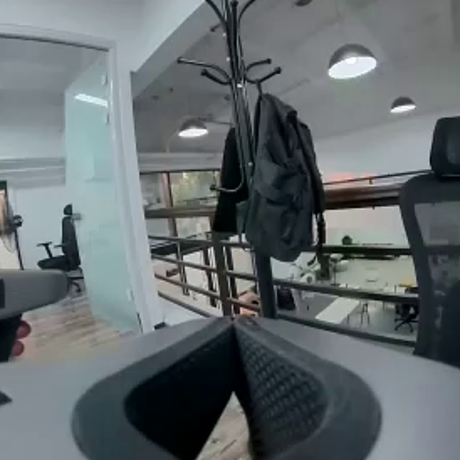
(1) wondering how long the bag near column 284, row 207 is
A. 272 mm
B. 391 mm
Solution: B. 391 mm
(2) width of the bag near column 284, row 207?
A. 280 mm
B. 493 mm
C. 159 mm
D. 90 mm
Solution: C. 159 mm
